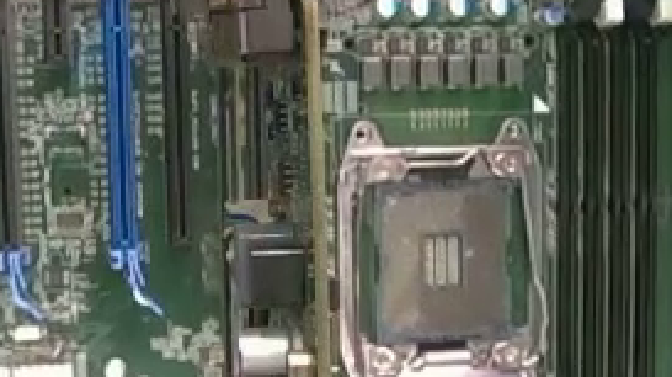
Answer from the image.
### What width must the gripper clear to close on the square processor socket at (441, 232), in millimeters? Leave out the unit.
50

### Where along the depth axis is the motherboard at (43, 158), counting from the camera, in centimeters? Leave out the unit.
34.3

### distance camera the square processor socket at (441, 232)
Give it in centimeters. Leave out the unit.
35.4

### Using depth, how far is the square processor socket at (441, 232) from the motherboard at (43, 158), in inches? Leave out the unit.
5.8

